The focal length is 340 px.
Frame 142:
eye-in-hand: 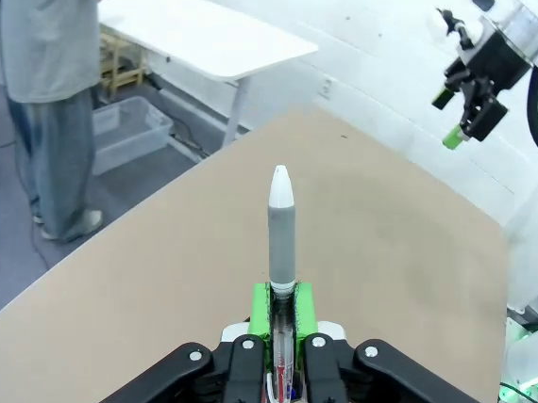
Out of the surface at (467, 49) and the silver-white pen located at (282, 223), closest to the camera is the silver-white pen located at (282, 223).
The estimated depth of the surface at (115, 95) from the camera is 207 cm.
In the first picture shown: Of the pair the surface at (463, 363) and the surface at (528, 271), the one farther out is the surface at (528, 271).
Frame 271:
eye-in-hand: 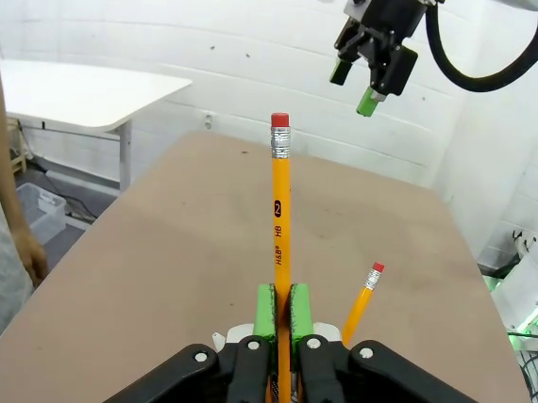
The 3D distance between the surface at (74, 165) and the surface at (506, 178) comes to 258 cm.
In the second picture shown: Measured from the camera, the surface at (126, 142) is 96 cm away.
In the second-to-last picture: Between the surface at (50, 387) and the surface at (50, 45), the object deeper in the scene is the surface at (50, 45).
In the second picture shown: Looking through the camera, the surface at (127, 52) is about 154 cm away.
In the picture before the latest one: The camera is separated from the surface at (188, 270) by 39 cm.
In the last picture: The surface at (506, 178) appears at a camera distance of 154 cm.
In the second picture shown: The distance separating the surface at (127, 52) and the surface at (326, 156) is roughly 117 cm.
